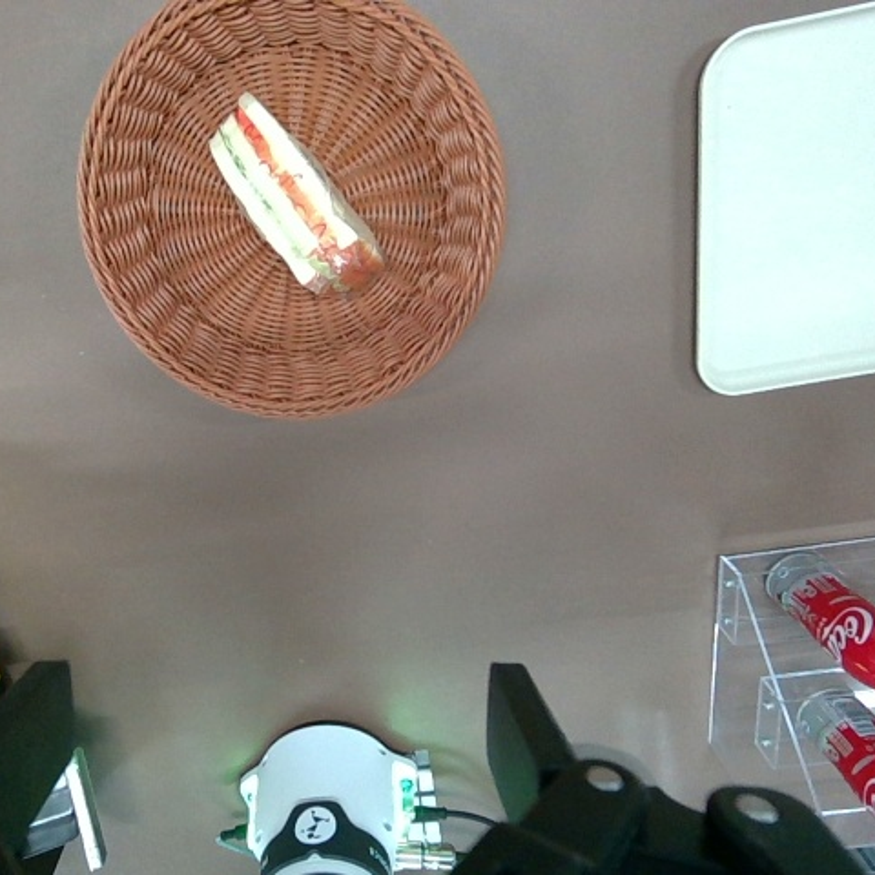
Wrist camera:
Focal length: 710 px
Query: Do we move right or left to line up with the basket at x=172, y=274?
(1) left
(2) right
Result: (1)
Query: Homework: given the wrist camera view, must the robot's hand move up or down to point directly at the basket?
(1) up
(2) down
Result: (1)
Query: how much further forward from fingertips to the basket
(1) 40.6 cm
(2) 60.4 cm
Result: (1)
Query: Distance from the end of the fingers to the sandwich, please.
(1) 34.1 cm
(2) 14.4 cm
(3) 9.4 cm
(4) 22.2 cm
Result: (1)
